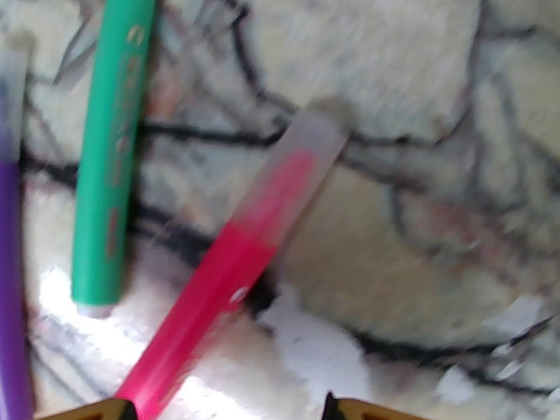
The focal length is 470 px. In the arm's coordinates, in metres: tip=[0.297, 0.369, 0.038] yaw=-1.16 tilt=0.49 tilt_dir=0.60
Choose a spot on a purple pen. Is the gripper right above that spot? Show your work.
Purple pen: at (3, 71)
Spot straight below the gripper: (256, 324)
Error right in the image ≈ -0.080 m
Error up in the image ≈ 0.076 m
Image right, in the arm's axes = (cos(yaw), sin(yaw)) = (cos(-1.16), sin(-1.16)) = (0.399, -0.917)
Image up, in the arm's axes = (-sin(yaw), cos(yaw)) = (0.917, 0.399)
Move = error right × image right + error up × image up = -0.080 × (0.399, -0.917) + 0.076 × (0.917, 0.399) = (0.038, 0.104) m
Target = tip + move = (0.297, 0.369) + (0.038, 0.104) = (0.335, 0.473) m
Distance to move = √(0.038² + 0.104²) = 0.111 m
Lined up (within 0.02 m)? 0.111 ≥ 0.02, so no
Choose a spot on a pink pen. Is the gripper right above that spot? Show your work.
Pink pen: at (307, 150)
Spot straight below the gripper: (256, 324)
Error right in the image ≈ 0.014 m
Error up in the image ≈ 0.050 m
Image right, in the arm's axes = (cos(yaw), sin(yaw)) = (cos(-1.16), sin(-1.16)) = (0.399, -0.917)
Image up, in the arm's axes = (-sin(yaw), cos(yaw)) = (0.917, 0.399)
Move = error right × image right + error up × image up = 0.014 × (0.399, -0.917) + 0.050 × (0.917, 0.399) = (0.051, 0.007) m
Target = tip + move = (0.297, 0.369) + (0.051, 0.007) = (0.348, 0.376) m
Distance to move = √(0.051² + 0.007²) = 0.051 m
Lined up (within 0.02 m)? 0.051 ≥ 0.02, so no
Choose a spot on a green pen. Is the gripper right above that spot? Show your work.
Green pen: at (120, 59)
Spot straight below the gripper: (256, 324)
Error right in the image ≈ -0.036 m
Error up in the image ≈ 0.076 m
Image right, in the arm's axes = (cos(yaw), sin(yaw)) = (cos(-1.16), sin(-1.16)) = (0.399, -0.917)
Image up, in the arm's axes = (-sin(yaw), cos(yaw)) = (0.917, 0.399)
Move = error right × image right + error up × image up = -0.036 × (0.399, -0.917) + 0.076 × (0.917, 0.399) = (0.055, 0.063) m
Target = tip + move = (0.297, 0.369) + (0.055, 0.063) = (0.352, 0.432) m
Distance to move = √(0.055² + 0.063²) = 0.084 m
Lined up (within 0.02 m)? 0.084 ≥ 0.02, so no
